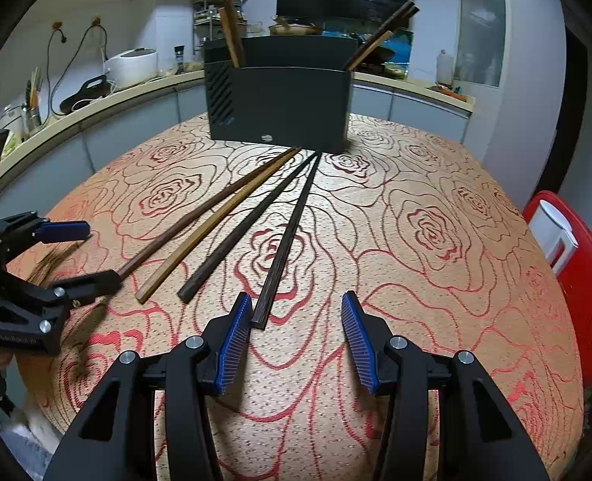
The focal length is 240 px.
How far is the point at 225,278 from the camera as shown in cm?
14.3

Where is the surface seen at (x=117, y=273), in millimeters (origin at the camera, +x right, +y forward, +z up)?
(-120, 125, -22)

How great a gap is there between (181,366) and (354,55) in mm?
310

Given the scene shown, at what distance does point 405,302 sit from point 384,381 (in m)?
0.08

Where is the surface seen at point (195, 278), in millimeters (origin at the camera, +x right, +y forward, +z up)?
(-62, 137, -24)

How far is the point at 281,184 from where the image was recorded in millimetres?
225

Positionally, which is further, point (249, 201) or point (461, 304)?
point (249, 201)

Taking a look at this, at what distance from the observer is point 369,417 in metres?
0.08

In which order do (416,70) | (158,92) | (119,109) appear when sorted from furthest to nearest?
(416,70), (158,92), (119,109)

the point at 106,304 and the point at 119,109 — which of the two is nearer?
the point at 106,304

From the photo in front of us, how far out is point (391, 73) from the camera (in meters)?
1.16

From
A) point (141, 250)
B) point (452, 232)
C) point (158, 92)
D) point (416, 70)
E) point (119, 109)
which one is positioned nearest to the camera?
point (141, 250)

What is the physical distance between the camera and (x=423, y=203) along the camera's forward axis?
222mm

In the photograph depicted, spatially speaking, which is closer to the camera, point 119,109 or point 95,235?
point 95,235

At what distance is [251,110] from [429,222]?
0.867ft

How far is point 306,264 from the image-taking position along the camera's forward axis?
155 millimetres

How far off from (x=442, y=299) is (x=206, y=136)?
0.40 m

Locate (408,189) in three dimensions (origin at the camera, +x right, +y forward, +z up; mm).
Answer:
(126, 240, 57)

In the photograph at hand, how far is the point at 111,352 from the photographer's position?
94mm

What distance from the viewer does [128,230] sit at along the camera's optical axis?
171 millimetres

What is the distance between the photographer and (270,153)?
0.29m

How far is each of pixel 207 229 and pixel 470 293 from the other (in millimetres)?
208

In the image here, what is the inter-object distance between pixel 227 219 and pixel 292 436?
0.523ft
